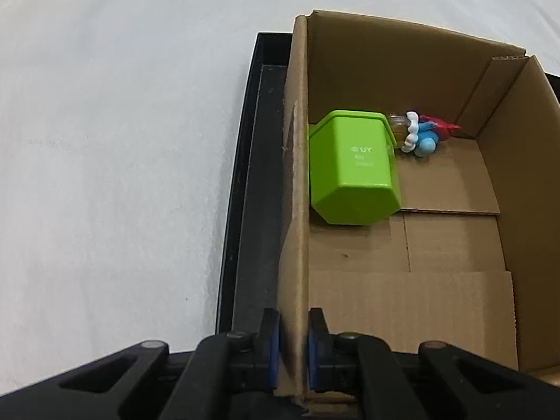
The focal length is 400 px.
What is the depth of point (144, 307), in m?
0.23
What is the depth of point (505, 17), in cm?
39.1
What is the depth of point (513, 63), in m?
0.21
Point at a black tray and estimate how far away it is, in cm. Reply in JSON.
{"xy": [241, 188], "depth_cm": 26.5}
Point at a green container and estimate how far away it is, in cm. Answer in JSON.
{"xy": [353, 167], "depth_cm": 20.3}
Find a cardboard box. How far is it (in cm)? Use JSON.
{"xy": [556, 210], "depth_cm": 18.8}
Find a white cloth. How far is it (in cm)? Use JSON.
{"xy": [62, 125], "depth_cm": 29.4}
